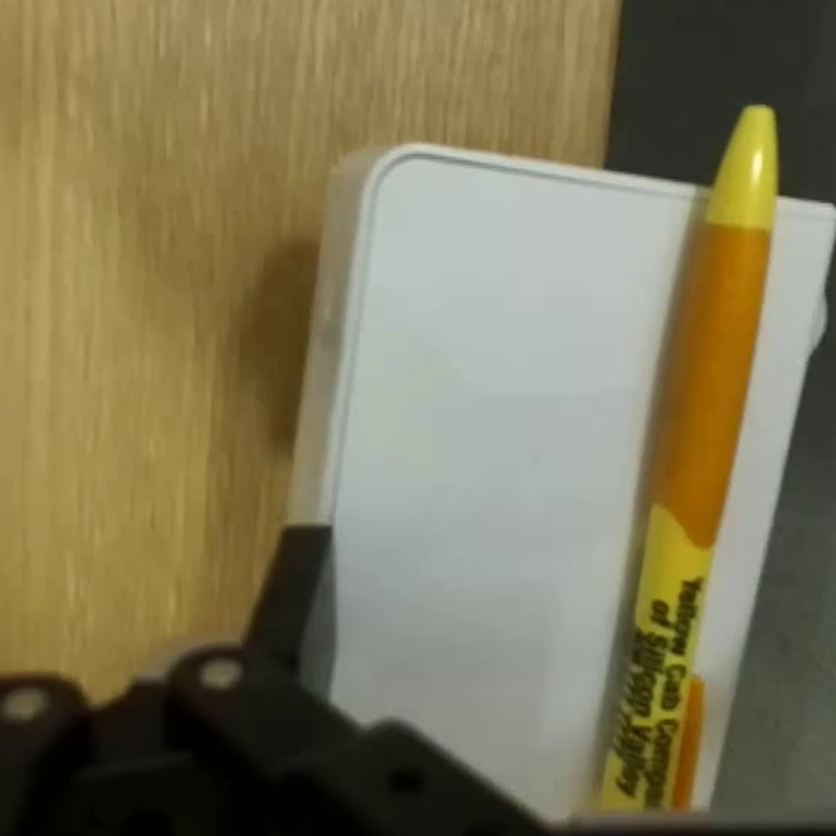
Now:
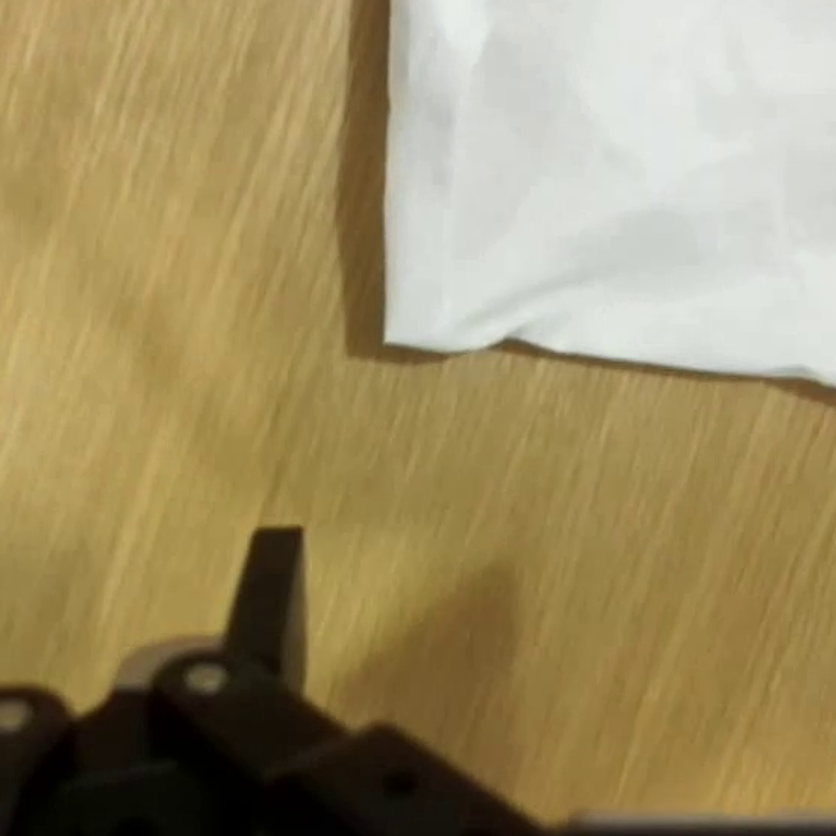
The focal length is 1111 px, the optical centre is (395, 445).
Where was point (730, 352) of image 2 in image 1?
out of view
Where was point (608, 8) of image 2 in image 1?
out of view
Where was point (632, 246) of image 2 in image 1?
out of view
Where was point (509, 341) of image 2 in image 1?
out of view
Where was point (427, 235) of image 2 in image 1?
out of view
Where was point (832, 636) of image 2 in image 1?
[129, 19]
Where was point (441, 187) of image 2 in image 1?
out of view
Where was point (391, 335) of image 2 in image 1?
out of view
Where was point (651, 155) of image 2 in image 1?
out of view
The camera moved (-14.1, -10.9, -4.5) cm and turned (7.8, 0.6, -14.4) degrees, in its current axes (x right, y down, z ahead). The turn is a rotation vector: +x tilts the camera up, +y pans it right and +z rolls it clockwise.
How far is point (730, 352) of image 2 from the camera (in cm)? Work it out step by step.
Match in image 1: out of view, so can't triangulate
Depth by eye ≈ 25.0 cm
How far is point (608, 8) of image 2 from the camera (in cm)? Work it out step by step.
Match in image 1: out of view, so can't triangulate
Depth by eye ≈ 23.6 cm
